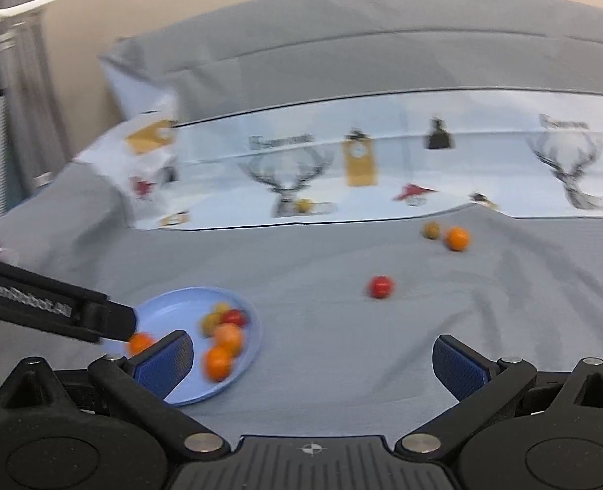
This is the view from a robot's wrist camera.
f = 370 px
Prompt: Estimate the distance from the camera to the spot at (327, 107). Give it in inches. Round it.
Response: 28 inches.

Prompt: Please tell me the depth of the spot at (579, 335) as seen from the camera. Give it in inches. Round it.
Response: 13 inches.

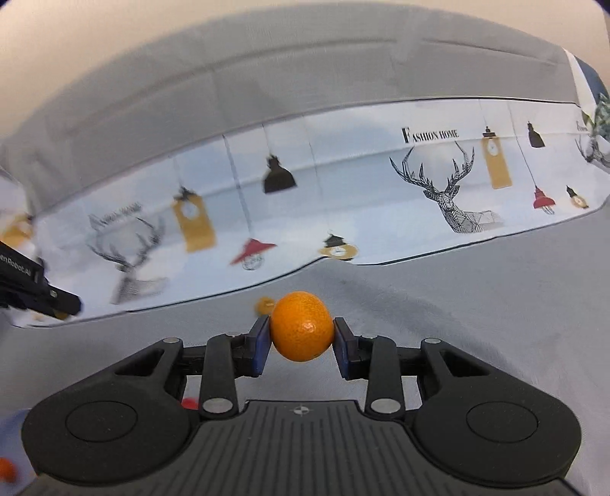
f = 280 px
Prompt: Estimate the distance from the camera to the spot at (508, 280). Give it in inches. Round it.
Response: 12 inches.

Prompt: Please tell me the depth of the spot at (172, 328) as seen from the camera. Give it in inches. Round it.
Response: 14 inches.

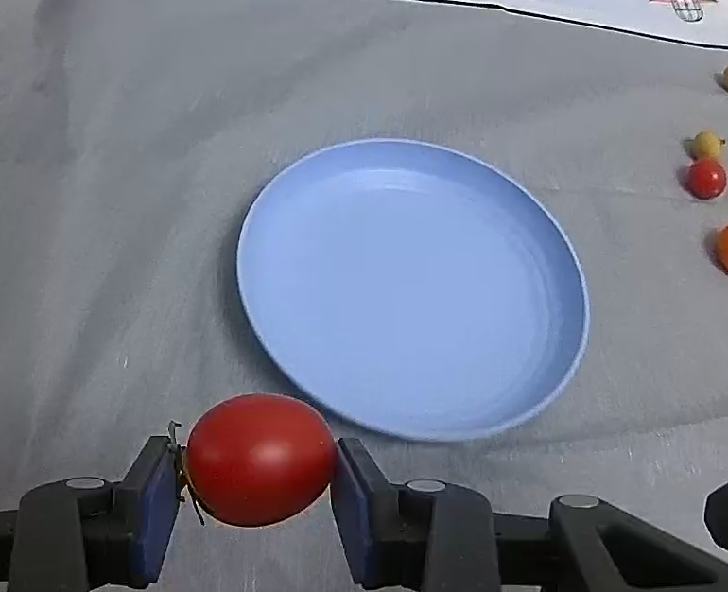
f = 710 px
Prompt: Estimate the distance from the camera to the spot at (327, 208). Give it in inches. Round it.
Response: 16 inches.

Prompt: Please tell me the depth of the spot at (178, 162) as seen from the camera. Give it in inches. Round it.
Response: 17 inches.

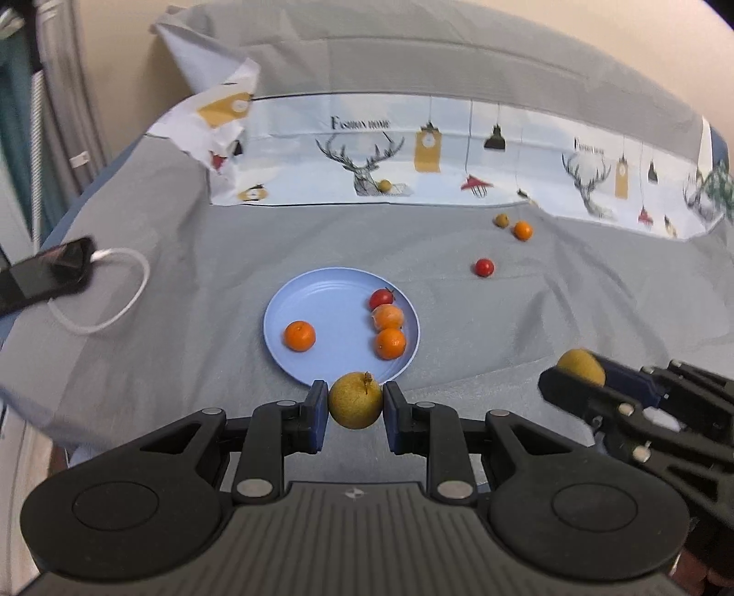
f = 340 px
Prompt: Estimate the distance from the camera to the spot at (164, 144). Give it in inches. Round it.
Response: 18 inches.

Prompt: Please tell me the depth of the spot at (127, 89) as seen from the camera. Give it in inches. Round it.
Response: 25 inches.

